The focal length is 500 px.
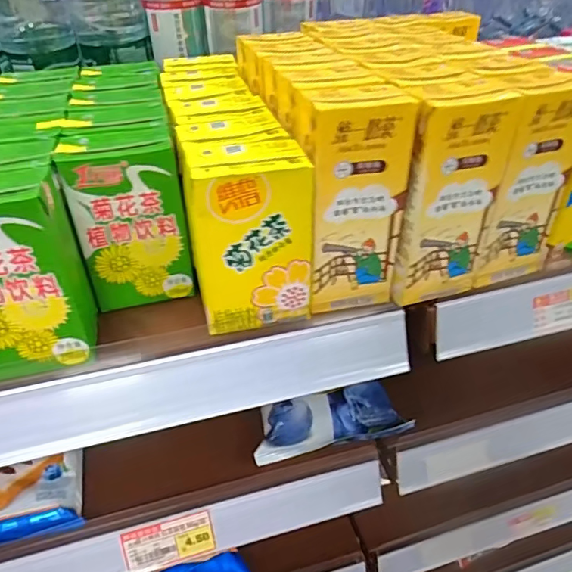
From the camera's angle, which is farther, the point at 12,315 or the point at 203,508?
the point at 203,508

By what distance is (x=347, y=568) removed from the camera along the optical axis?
55.5 cm

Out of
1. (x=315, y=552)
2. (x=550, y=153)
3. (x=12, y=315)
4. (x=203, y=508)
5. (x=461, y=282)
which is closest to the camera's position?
(x=12, y=315)

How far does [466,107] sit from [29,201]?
22.4 cm

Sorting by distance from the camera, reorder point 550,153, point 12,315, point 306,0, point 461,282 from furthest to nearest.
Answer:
point 306,0 → point 461,282 → point 550,153 → point 12,315

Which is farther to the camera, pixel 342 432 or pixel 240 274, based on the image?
pixel 342 432

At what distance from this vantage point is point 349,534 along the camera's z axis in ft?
1.858

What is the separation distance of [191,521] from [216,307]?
0.677 ft

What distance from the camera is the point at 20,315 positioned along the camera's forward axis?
0.269 meters

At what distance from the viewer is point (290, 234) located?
0.284 m

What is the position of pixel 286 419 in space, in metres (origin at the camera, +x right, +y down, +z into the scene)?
(0.000, 0.115, 0.429)

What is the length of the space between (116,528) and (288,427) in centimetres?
15.6

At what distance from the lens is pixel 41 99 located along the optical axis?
0.364 m

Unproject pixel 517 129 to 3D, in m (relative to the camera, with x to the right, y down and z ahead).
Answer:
(0.130, -0.088, 0.279)

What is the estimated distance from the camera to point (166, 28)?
18.35 inches

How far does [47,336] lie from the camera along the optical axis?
27.9cm

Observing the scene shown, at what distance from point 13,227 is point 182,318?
14.0 centimetres

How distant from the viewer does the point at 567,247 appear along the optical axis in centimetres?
34.9

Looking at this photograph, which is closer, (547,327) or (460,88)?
(460,88)

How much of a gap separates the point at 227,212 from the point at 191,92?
14.8 cm

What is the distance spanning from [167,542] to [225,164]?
12.15 inches

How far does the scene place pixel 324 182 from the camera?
0.276 m

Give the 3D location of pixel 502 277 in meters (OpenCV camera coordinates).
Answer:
(0.154, -0.006, 0.353)
